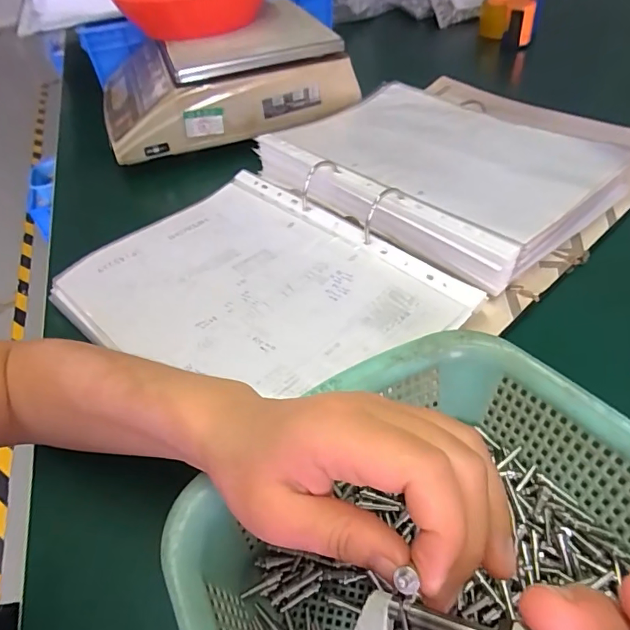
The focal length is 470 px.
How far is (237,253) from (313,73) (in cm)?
29.1

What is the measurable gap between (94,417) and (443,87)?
67.4 cm

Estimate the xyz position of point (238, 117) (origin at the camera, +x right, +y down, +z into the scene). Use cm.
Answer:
(-9.5, -23.8, 58.4)

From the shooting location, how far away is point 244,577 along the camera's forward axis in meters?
0.25

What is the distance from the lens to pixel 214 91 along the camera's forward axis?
1.833ft

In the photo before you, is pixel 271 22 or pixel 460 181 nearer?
pixel 460 181

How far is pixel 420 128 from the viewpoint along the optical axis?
1.819 ft

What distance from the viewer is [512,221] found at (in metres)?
0.40

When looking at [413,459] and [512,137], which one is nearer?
[413,459]

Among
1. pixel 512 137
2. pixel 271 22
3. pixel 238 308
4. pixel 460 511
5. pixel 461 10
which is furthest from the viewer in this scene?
pixel 461 10

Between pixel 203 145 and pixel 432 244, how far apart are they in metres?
0.33

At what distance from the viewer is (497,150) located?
0.51 meters

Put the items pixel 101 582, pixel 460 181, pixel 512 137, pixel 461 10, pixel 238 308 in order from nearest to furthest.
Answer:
1. pixel 101 582
2. pixel 238 308
3. pixel 460 181
4. pixel 512 137
5. pixel 461 10

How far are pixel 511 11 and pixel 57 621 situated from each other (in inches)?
38.15

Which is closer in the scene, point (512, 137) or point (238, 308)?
point (238, 308)

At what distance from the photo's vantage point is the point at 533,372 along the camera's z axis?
265mm

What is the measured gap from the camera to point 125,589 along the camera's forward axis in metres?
0.26

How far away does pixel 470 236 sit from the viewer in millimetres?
395

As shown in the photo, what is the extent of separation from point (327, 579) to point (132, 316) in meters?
0.25

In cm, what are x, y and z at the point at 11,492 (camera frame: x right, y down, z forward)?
(-70.5, 41.4, 103.7)

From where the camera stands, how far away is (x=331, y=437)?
155 mm

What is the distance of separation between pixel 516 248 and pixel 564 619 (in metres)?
0.31

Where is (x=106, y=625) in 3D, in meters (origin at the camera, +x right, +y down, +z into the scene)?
(-0.119, 0.177, 0.251)
